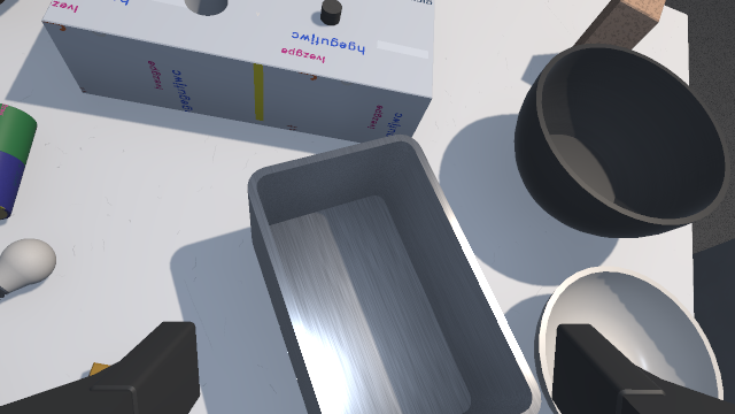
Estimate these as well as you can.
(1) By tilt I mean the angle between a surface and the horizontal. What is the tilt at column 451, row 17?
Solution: 0°
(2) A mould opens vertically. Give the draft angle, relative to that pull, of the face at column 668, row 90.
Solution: 2°
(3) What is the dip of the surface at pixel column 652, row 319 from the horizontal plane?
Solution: 56°
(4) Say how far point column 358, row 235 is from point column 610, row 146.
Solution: 18 centimetres
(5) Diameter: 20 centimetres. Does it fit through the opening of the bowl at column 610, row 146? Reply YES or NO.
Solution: NO
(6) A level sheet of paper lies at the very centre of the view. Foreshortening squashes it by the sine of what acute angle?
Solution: 63°
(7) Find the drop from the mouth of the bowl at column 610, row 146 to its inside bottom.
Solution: 6 centimetres
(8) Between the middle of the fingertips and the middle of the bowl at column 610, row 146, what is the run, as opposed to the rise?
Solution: 20 centimetres
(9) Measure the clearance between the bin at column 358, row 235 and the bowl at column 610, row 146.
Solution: 6 centimetres
